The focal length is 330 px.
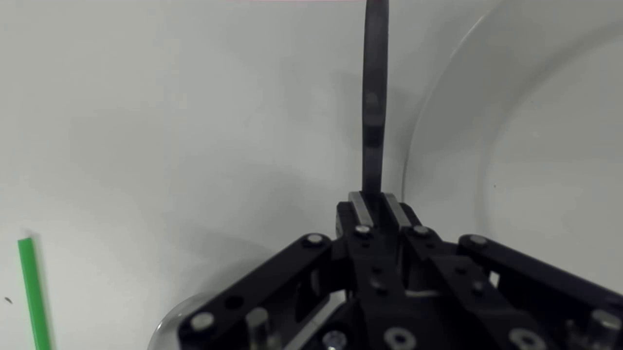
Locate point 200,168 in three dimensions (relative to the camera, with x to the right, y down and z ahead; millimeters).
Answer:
(-70, -4, 222)

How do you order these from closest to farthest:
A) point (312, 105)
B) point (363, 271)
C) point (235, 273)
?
point (363, 271), point (312, 105), point (235, 273)

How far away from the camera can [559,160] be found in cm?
17.8

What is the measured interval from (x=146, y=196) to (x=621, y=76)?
285 millimetres

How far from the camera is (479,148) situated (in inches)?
7.13

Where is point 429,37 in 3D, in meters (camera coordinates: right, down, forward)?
(0.069, -0.077, 0.186)

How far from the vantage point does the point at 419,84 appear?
19.0 cm

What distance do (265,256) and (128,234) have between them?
0.335 ft

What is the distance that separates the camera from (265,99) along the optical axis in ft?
0.682

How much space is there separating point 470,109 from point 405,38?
0.178 ft

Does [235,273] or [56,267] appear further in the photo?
[56,267]

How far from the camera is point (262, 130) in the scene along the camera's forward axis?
21.1cm

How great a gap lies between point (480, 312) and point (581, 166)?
0.489ft

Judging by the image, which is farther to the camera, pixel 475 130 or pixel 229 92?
pixel 229 92

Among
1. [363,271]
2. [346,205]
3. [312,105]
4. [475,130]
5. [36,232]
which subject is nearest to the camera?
[363,271]

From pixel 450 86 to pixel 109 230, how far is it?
0.244 meters

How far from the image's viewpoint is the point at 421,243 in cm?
11.8

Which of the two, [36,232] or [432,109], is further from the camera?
[36,232]

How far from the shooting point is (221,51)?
0.686 ft

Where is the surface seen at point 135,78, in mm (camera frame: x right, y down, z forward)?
(-114, -64, 222)

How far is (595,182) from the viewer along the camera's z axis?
0.176 metres

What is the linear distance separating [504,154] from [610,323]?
0.378 feet

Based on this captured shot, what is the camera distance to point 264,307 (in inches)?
3.52
